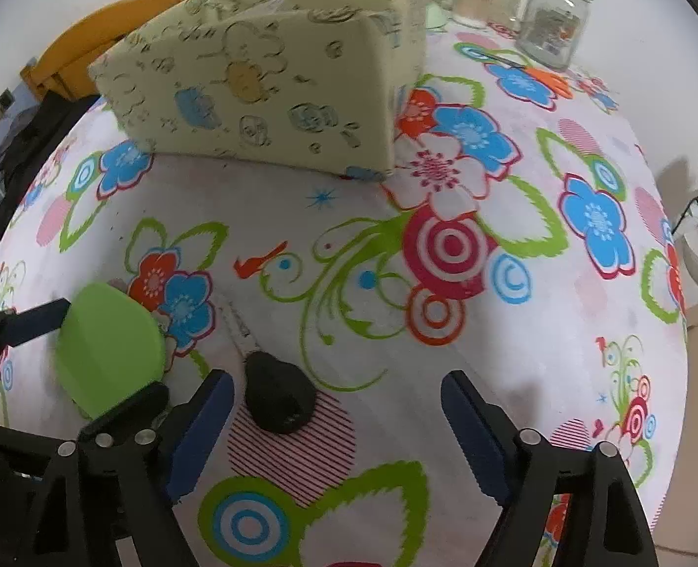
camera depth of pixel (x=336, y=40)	3.4 inches
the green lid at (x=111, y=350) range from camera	4.7 inches
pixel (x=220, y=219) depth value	6.4 inches
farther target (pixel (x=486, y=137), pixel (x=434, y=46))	pixel (x=434, y=46)
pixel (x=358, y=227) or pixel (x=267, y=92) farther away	pixel (x=358, y=227)
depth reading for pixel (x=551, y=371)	4.9 inches
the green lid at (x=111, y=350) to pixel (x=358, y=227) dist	5.8 inches
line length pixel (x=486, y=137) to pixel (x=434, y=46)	6.5 inches
